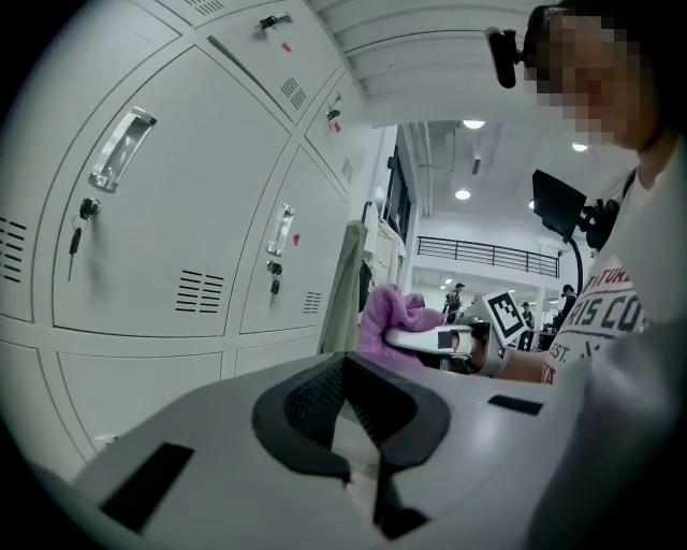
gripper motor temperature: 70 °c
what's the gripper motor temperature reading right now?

the gripper motor temperature reads 70 °c.

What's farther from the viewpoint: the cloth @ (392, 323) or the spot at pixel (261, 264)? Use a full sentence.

Of the cloth @ (392, 323) and the spot at pixel (261, 264), the one sitting further away is the spot at pixel (261, 264).

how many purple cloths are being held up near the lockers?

there's one purple cloth.

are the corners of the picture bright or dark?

the corners are dark, with black around the edges of the wide-angle view.

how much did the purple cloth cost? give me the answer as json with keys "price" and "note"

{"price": null, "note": "can't tell the price from a photo"}

